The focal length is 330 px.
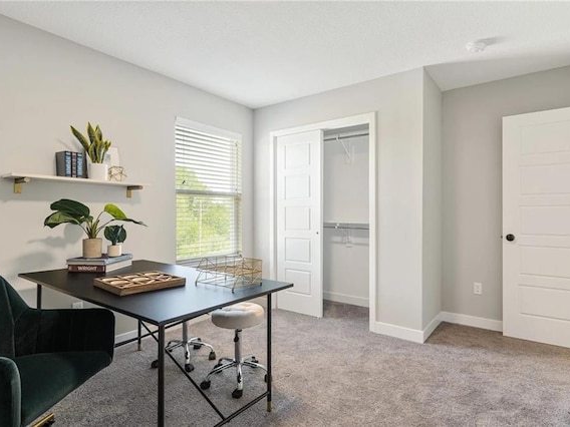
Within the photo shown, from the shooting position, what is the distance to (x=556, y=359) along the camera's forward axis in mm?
2657

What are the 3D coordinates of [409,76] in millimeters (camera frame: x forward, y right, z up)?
(3131, 1184, 1294)

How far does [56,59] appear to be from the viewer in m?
2.62

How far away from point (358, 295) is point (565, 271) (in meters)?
2.16

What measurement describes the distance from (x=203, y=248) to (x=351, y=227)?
1894 mm

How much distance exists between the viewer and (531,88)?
317cm

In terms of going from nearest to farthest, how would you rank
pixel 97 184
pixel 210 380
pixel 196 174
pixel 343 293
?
1. pixel 210 380
2. pixel 97 184
3. pixel 196 174
4. pixel 343 293

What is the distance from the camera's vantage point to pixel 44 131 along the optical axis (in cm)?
256

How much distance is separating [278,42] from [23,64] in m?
1.85

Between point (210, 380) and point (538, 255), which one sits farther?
point (538, 255)

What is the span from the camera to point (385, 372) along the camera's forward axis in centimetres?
247

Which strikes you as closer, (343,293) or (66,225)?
(66,225)

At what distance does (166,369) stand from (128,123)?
6.95 ft

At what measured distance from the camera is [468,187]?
3532 mm

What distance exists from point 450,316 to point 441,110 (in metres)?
2.26

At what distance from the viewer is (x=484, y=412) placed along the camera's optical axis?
1.96 meters

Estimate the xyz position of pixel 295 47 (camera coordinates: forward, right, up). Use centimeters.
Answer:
(271, 9, 134)

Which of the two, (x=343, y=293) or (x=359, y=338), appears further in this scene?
(x=343, y=293)

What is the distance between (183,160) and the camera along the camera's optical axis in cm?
360

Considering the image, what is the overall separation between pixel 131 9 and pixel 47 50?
0.85 m

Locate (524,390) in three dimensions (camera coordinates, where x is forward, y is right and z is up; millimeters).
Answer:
(2194, 1604, -1187)

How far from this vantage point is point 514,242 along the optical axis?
3145 millimetres

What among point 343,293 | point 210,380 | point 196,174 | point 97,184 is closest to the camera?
point 210,380
